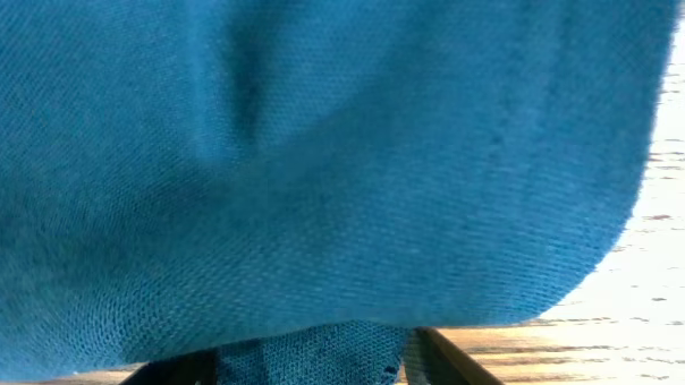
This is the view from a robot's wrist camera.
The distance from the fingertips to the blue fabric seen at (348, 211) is 2 in.
